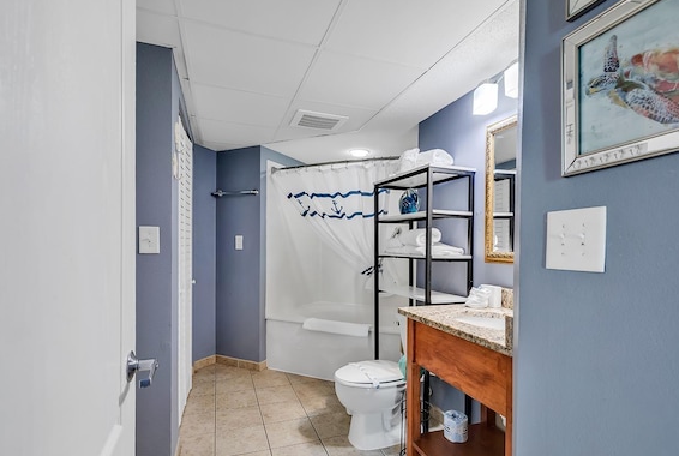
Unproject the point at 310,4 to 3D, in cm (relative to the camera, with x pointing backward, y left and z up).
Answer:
(-137, 11, 88)

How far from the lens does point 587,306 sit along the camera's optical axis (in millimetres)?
709

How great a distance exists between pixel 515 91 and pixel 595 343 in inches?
56.0

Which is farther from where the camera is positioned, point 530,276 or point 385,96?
point 385,96

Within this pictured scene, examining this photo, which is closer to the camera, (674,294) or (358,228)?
(674,294)

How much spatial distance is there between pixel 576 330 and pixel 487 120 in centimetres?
159

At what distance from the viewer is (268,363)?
325 centimetres

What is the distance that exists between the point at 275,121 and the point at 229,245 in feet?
4.43

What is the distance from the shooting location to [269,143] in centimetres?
323

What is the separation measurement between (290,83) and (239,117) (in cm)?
69

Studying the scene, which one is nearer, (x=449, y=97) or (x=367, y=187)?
(x=449, y=97)

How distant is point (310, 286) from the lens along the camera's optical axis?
132 inches

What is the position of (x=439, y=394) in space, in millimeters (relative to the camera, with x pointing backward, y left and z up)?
(-2312, -674, -1119)

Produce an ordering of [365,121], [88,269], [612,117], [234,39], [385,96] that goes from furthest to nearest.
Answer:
[365,121], [385,96], [234,39], [612,117], [88,269]

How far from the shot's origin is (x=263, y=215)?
3275mm

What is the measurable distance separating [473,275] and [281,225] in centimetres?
187

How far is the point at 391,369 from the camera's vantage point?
214 cm

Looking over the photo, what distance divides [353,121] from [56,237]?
94.4 inches

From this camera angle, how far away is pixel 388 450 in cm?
199

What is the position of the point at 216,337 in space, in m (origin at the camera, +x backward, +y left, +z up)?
(-3.41, 1.21, -1.09)

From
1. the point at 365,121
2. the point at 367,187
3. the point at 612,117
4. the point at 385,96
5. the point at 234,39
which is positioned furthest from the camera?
the point at 367,187

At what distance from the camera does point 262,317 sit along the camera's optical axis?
321 cm

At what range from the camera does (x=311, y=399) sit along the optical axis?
265 centimetres
